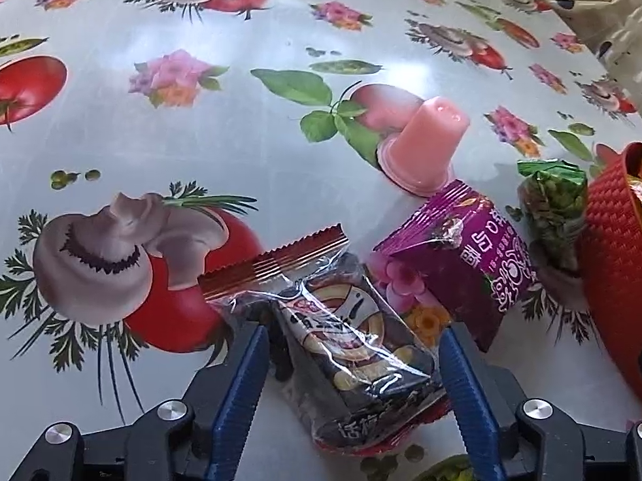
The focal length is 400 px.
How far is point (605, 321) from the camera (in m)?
0.20
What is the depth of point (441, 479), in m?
0.13
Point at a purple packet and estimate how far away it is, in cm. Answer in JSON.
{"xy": [471, 259], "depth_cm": 15.3}
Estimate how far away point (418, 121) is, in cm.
19.5
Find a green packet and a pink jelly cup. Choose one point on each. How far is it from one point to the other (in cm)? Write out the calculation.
Green packet: at (550, 191), depth: about 18.8 cm
Pink jelly cup: at (416, 155), depth: about 20.2 cm
Gap in the image plane: about 7.1 cm
Depth gap = 20.2 - 18.8 = 1.4 cm
Distance = sqrt(gap in the image plane^2 + depth gap^2) = sqrt(7.1^2 + 1.4^2) = 7.2 cm
